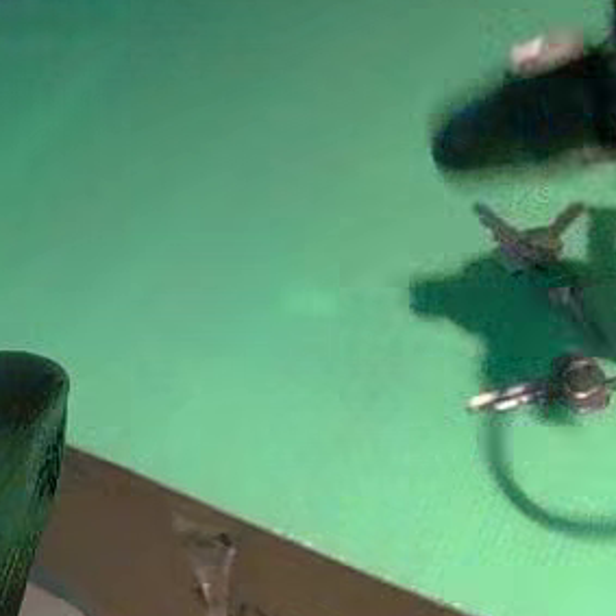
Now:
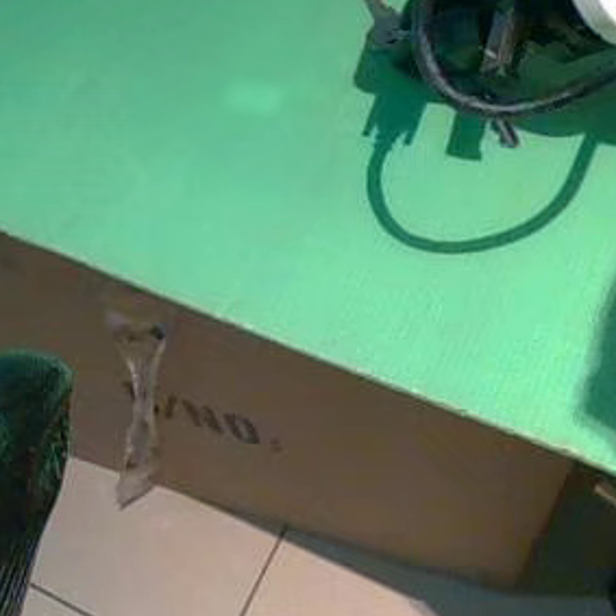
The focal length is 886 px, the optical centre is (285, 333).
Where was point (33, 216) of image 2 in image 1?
[92, 427]
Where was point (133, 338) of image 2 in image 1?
[201, 544]
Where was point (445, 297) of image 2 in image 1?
[517, 512]
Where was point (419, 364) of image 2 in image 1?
[491, 589]
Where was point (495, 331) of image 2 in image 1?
[575, 552]
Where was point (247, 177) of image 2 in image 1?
[306, 385]
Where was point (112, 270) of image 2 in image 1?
[167, 484]
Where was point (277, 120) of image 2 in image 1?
[337, 326]
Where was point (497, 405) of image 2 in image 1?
out of view
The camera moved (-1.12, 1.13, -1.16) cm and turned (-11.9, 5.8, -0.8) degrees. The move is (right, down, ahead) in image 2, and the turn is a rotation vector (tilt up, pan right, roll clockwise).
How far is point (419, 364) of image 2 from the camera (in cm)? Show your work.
Match in image 1: (491, 589)
Lens distortion: small
Without the rotation = (491, 589) rotated by (11.9, -5.8, 0.8) degrees = (390, 398)
Shift in y = 398 - 364 = 34 px
Pixels from centre = 398 - 333 = 65 px
Depth = (focal length × move down - pixels from centre × move ahead) / shift = (886 × 1.13 - 65 × (-1.16)) / 34 = (1001.18 - (-75.4)) / 34 = 1076.58 / 34 = 31.7 cm
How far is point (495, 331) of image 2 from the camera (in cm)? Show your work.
Match in image 1: (575, 552)
Lens distortion: small
Without the rotation = (575, 552) rotated by (11.9, -5.8, 0.8) degrees = (470, 364)
Shift in y = 364 - 331 = 33 px
Pixels from centre = 364 - 333 = 31 px
Depth = (focal length × move down - pixels from centre × move ahead) / shift = (886 × 1.13 - 31 × (-1.16)) / 33 = (1001.18 - (-35.96)) / 33 = 1037.14 / 33 = 31.4 cm
